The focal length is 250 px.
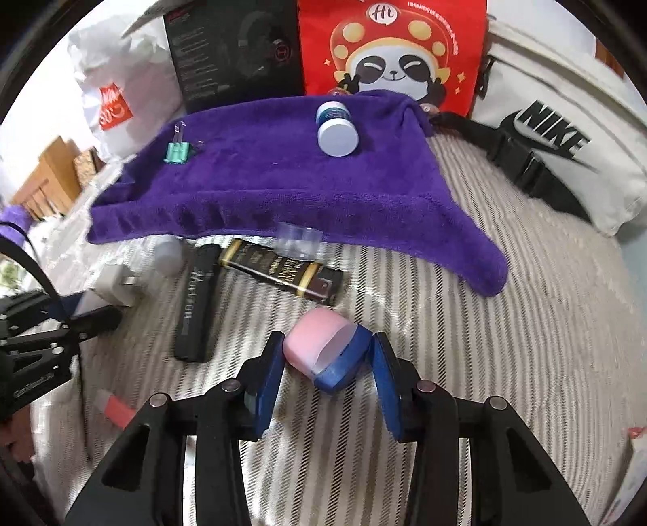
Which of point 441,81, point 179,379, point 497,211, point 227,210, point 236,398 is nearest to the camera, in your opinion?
point 236,398

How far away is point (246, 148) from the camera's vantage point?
241 mm

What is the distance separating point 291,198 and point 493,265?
0.127 meters

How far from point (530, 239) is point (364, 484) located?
0.218 metres

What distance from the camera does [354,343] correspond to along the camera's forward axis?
4.24 inches

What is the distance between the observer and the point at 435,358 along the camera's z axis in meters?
0.118

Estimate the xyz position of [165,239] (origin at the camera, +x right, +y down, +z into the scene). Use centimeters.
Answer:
(-11.7, -2.5, 14.9)

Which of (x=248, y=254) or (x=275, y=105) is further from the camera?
(x=275, y=105)

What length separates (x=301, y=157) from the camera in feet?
0.720

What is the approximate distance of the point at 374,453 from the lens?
0.094m

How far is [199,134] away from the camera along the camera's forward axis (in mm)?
274

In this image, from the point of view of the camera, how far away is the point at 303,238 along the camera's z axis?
16.3 centimetres

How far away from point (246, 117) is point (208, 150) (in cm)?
7.0

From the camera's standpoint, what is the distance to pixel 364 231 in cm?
14.9

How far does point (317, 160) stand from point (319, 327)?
16.6 centimetres

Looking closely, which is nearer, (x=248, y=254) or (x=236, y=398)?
(x=236, y=398)

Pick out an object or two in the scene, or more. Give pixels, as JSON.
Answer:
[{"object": "small clear plastic cup", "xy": [298, 239]}]

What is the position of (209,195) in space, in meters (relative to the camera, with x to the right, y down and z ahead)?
(-0.078, -0.052, 0.143)
